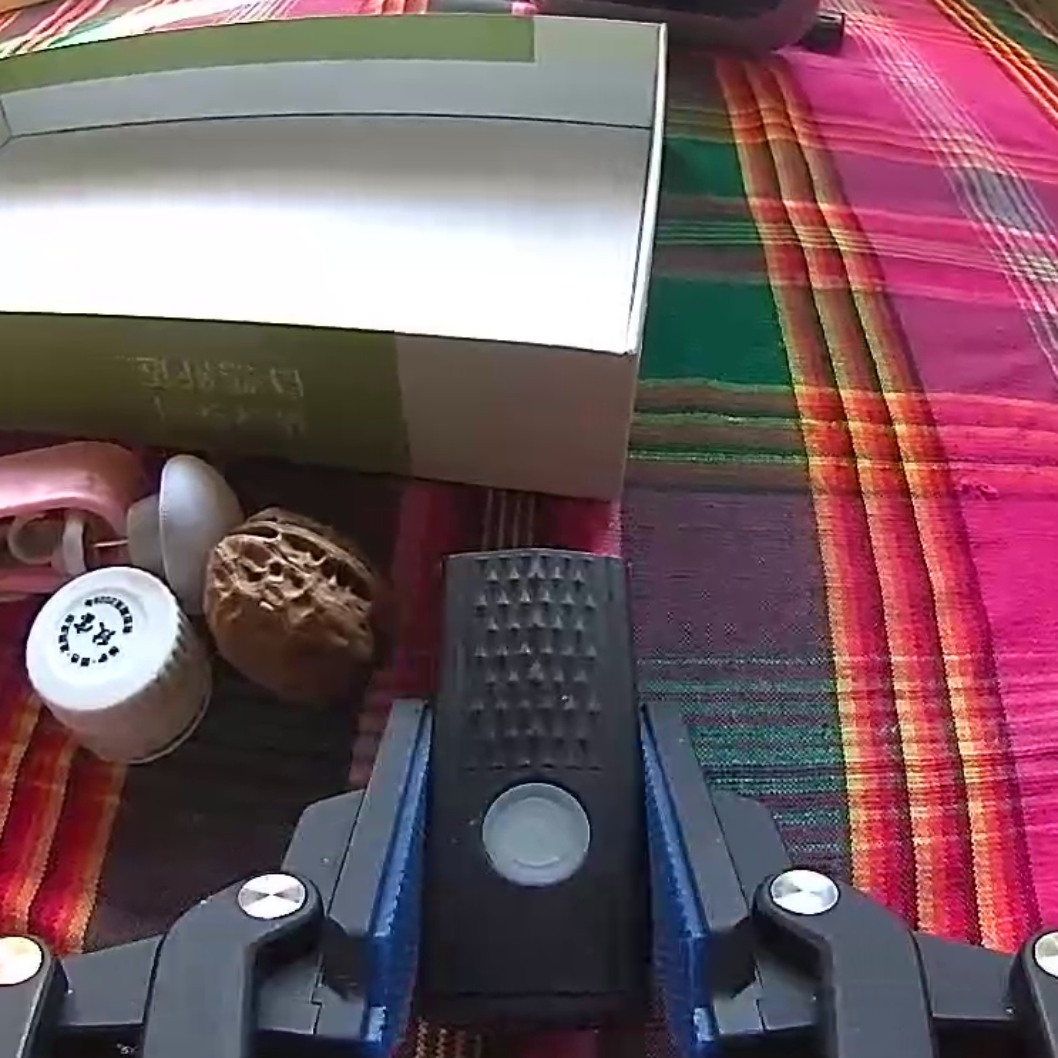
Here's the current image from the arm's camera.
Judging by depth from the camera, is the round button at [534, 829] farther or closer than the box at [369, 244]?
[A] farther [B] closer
[B] closer
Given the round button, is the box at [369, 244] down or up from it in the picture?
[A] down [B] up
[B] up
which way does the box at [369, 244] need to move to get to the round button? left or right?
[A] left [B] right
[B] right
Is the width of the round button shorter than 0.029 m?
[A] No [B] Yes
[B] Yes
